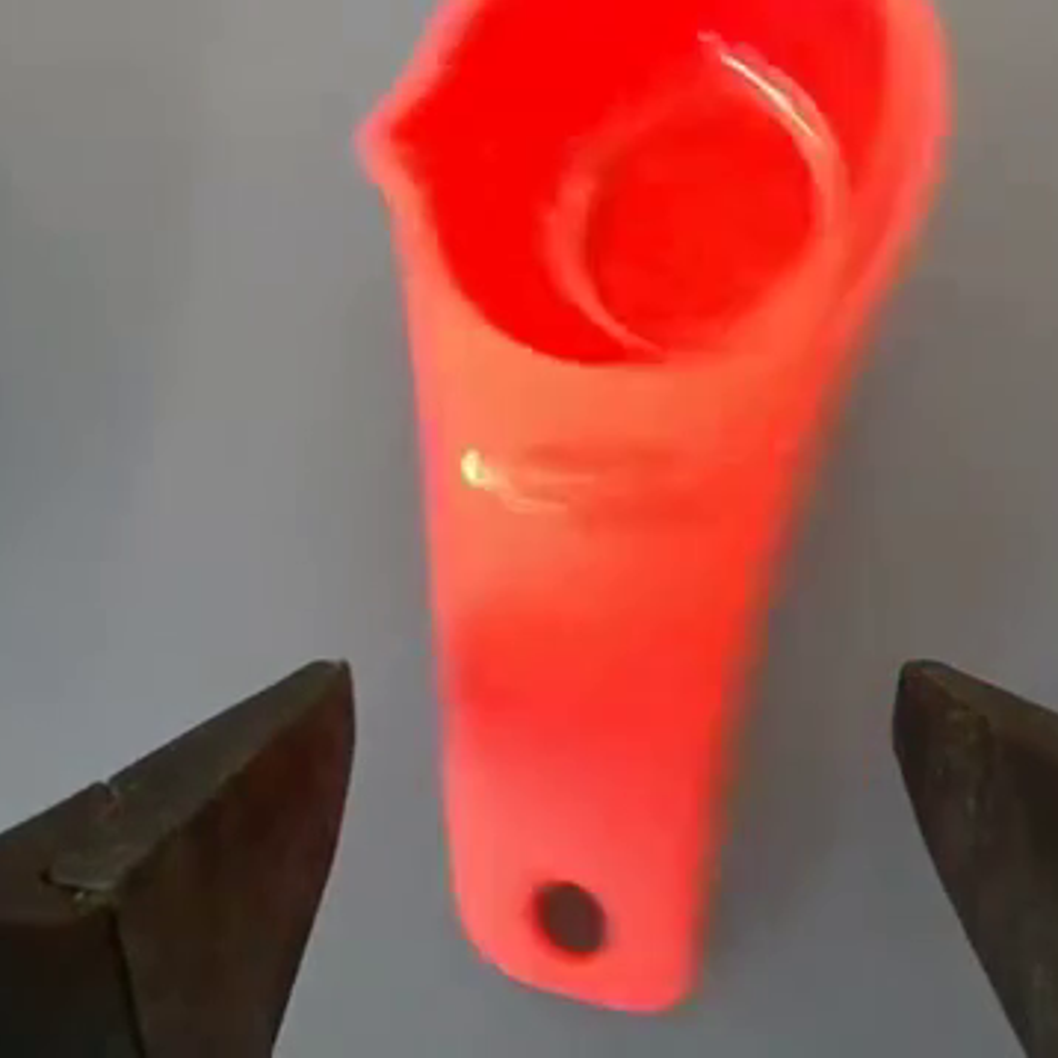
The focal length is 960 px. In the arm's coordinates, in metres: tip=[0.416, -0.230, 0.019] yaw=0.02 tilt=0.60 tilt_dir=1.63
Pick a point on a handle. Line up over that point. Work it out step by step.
Handle: pixel (577, 731)
Going straight down, the gripper lands at: (628, 703)
Error right in the picture ≈ -0.006 m
Error up in the picture ≈ -0.003 m
Picture right, in the arm's axes = (cos(yaw), sin(yaw)) = (cos(0.02), sin(0.02)) = (1.000, 0.020)
Picture up, in the arm's axes = (-sin(yaw), cos(yaw)) = (-0.020, 1.000)
Move = error right × picture right + error up × picture up = -0.006 × (1.000, 0.020) + (-0.003) × (-0.020, 1.000) = (-0.006, -0.003) m
Goal = tip + move = (0.416, -0.230) + (-0.006, -0.003) = (0.410, -0.233) m
Length of the move = √((-0.006)² + (-0.003)²) = 0.007 m
Lined up to begin with (within 0.02 m)? 0.007 < 0.02, so yes
